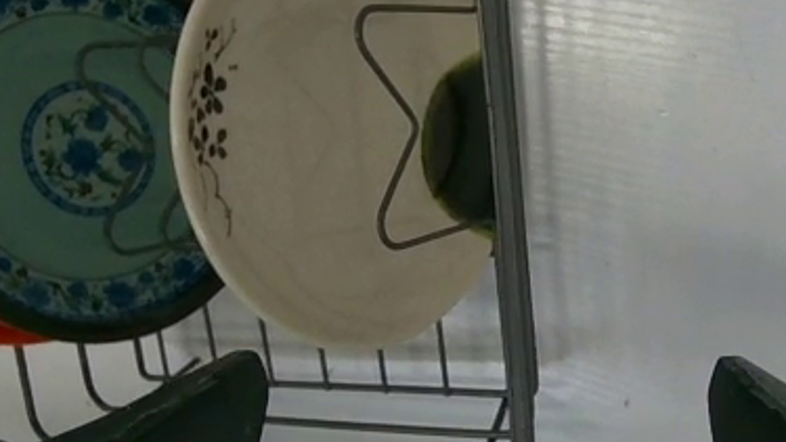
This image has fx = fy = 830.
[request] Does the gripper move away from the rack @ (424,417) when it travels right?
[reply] Yes
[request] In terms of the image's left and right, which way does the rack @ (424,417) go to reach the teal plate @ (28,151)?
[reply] Left
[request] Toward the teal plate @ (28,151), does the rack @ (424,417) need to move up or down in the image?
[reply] Up
